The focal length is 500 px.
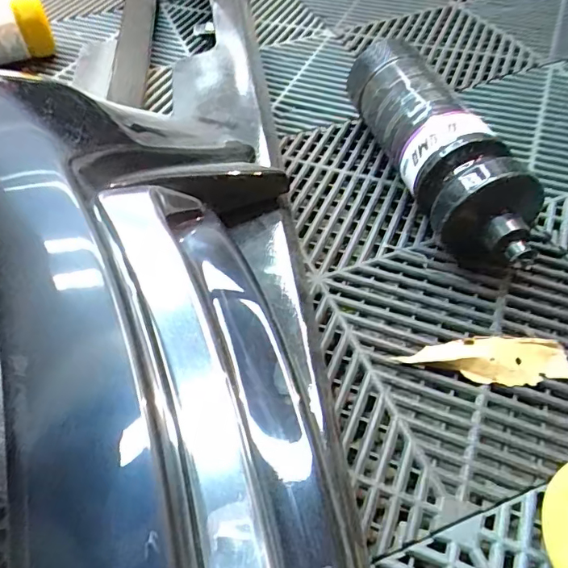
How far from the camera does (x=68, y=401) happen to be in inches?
7.73

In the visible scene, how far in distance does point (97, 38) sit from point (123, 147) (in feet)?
1.468

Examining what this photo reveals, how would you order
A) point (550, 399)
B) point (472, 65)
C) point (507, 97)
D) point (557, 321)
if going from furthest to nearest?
point (472, 65)
point (507, 97)
point (557, 321)
point (550, 399)

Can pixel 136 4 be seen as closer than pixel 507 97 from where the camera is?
No

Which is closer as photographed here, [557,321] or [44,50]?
[557,321]

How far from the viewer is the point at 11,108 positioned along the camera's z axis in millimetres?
341

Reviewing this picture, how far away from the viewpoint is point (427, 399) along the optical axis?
339mm

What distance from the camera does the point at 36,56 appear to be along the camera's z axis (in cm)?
62.9

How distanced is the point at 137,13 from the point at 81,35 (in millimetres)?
83

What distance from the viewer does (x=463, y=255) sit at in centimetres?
41.5

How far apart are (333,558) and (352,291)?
205 mm

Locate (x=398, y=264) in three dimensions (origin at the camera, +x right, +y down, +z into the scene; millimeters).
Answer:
(95, -16, 411)

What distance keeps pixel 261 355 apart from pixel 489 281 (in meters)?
0.226

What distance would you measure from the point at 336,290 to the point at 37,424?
252 mm

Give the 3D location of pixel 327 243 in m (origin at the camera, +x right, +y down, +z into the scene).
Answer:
(0.038, -0.036, 0.435)

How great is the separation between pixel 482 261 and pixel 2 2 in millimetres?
588

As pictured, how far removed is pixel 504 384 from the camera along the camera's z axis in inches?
13.40

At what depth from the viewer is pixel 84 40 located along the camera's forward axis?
686 millimetres

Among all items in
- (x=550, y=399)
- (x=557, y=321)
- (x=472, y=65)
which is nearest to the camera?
(x=550, y=399)

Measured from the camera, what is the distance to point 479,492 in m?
0.299

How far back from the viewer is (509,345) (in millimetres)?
353

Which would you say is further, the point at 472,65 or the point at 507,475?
the point at 472,65

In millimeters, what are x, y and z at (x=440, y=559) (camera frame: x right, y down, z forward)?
(86, 153, 276)
